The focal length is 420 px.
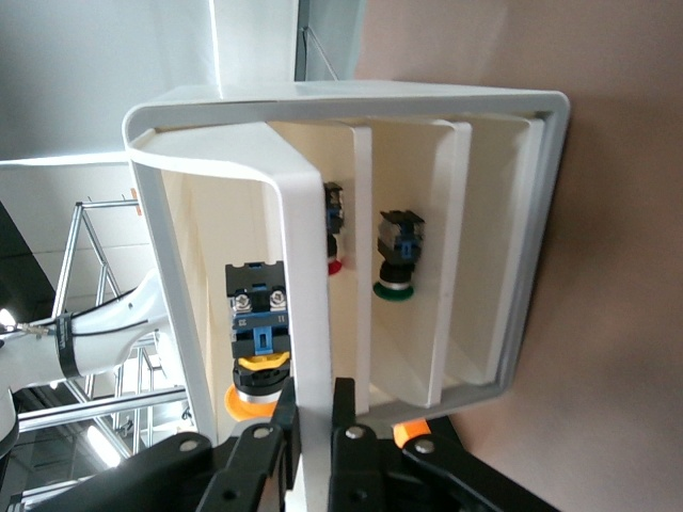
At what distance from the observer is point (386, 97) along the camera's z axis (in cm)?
24.6

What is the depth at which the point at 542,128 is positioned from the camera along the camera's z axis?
0.30 meters

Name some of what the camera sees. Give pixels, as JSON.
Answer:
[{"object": "red-capped button", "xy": [334, 228]}]

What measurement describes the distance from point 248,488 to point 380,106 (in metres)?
0.22

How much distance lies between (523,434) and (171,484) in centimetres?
38.1

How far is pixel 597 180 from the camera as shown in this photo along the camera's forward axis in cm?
28.6

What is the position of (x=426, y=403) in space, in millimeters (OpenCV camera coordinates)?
(75, 131, 379)

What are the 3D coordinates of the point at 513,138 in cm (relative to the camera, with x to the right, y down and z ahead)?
(12.9, -9.4, 31.5)

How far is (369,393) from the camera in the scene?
1.311ft

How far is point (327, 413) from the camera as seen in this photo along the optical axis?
13.9cm

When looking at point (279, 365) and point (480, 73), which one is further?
point (480, 73)

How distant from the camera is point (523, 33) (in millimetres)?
334

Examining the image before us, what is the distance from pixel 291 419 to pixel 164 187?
0.17 m

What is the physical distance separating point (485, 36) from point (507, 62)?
1.78 inches

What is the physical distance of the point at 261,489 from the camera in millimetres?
90

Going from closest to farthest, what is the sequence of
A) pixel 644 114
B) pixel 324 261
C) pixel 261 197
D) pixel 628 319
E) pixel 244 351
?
pixel 324 261 < pixel 244 351 < pixel 644 114 < pixel 628 319 < pixel 261 197

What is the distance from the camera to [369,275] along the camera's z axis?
1.008ft

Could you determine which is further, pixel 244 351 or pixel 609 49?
pixel 609 49
